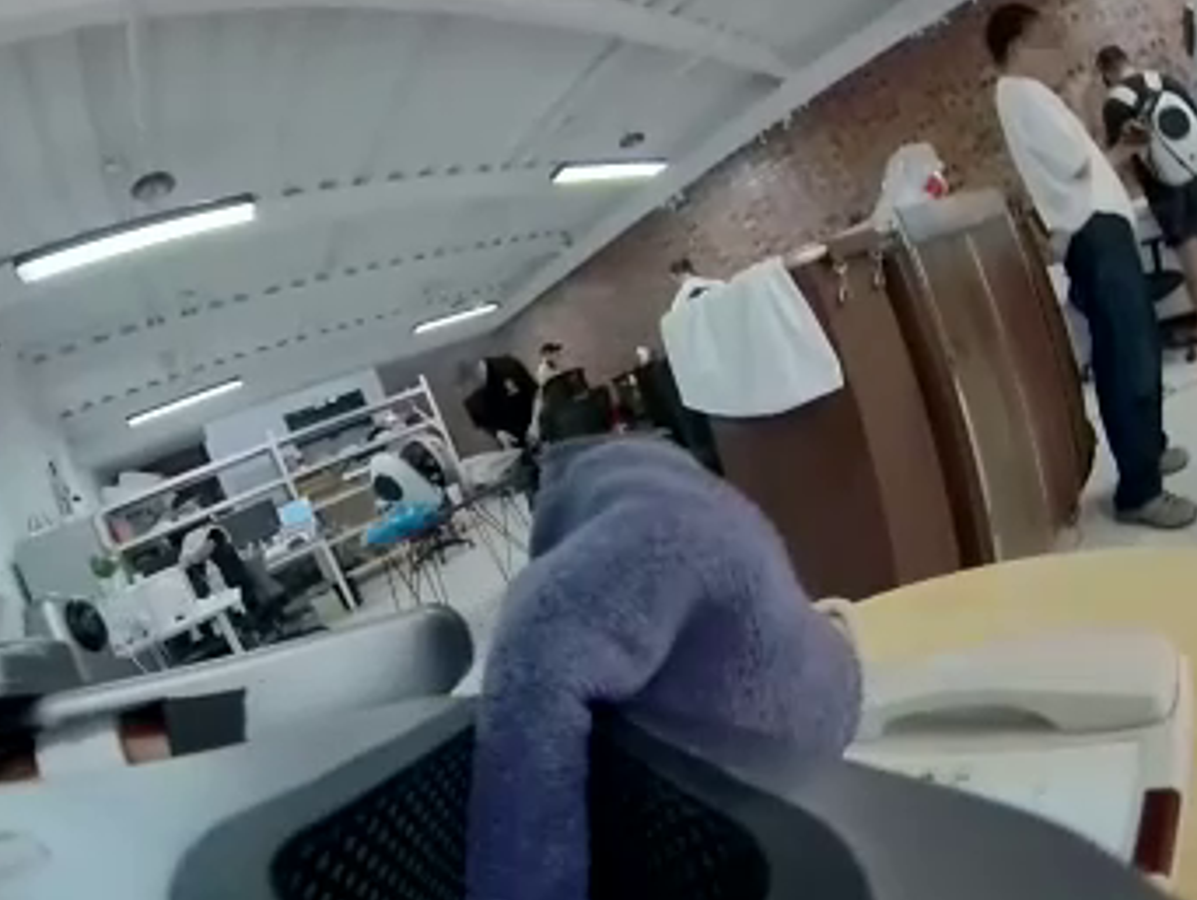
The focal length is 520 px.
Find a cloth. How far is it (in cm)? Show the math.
Pixel: (750, 348)
Edges: (721, 286), (774, 416)
Size in the image = sqrt((774 - 721)^2 + (416 - 286)^2) = 140 px
Real size ≈ 23.8 cm
Distance from the camera = focal length * real size / size in the image = 520 * 23.8 / 140 = 88.4 cm
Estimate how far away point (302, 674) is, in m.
0.107
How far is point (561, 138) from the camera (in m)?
3.605
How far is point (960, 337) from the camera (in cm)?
87.7
